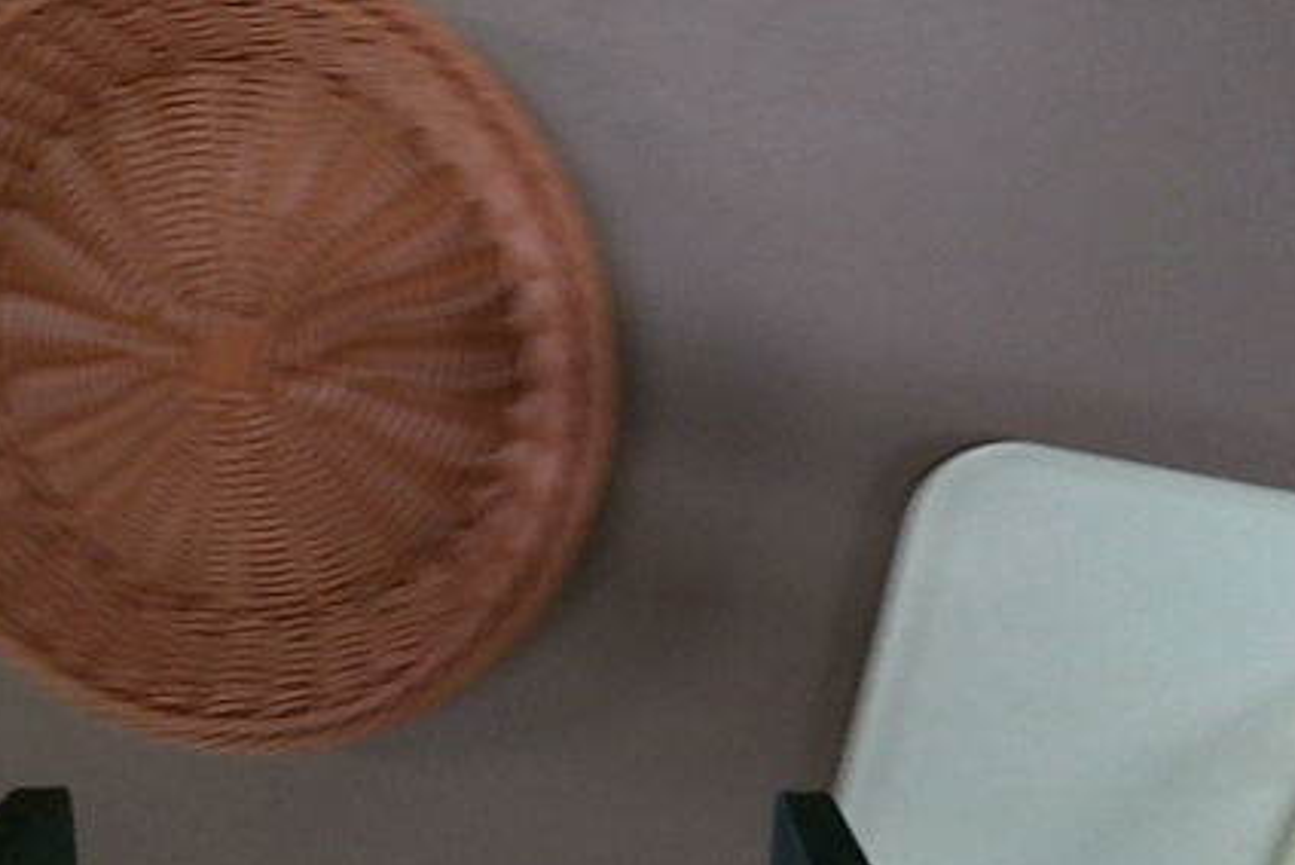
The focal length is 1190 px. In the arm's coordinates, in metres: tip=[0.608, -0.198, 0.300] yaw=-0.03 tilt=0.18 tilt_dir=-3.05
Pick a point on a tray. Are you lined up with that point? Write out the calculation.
Tray: at (1064, 658)
Spot straight below the gripper: (608, 449)
Gap right in the image ~ 0.168 m
Gap up in the image ~ -0.087 m
Image right, in the arm's axes = (cos(yaw), sin(yaw)) = (cos(-0.03), sin(-0.03)) = (1.000, -0.030)
Image up, in the arm's axes = (-sin(yaw), cos(yaw)) = (0.030, 1.000)
Move = gap right * image right + gap up * image up = 0.168 * (1.000, -0.030) + (-0.087) * (0.030, 1.000) = (0.165, -0.092) m
Goal = tip + move = (0.608, -0.198) + (0.165, -0.092) = (0.773, -0.290) m
Distance to move = sqrt(0.165**2 + (-0.092)**2) = 0.189 m
Lined up (within 0.02 m)? 0.189 >= 0.02, so no
